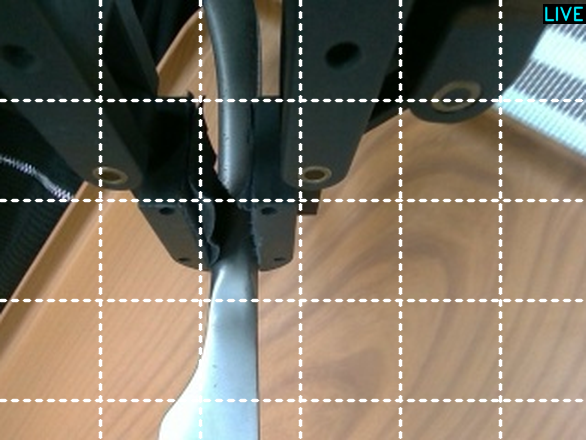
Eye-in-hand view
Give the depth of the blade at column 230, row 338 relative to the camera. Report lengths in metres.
0.093 m
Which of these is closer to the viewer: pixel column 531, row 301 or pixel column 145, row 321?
pixel column 531, row 301
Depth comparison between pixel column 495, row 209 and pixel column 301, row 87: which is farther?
pixel column 495, row 209
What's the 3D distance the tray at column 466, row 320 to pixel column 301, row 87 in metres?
0.113 m
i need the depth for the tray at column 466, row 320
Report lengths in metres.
0.138 m
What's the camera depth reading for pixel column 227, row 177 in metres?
0.100 m
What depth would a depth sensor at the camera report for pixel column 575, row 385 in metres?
0.127 m
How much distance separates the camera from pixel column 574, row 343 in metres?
0.128 m
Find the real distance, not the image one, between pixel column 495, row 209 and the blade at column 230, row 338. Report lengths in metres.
0.100 m
